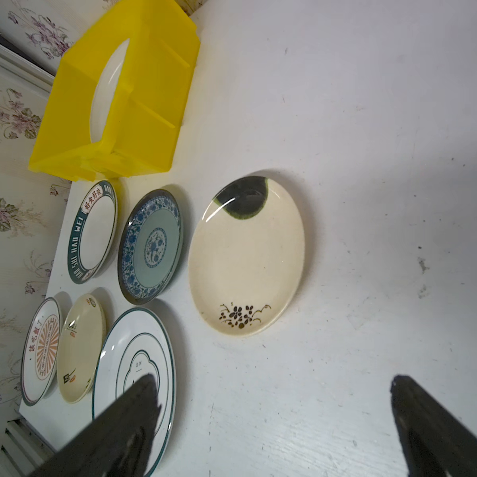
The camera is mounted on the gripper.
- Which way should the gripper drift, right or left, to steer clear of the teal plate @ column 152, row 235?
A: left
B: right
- B: right
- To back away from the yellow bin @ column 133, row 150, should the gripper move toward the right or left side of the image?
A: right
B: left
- A: right
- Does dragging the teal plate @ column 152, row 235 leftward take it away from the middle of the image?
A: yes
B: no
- A: yes
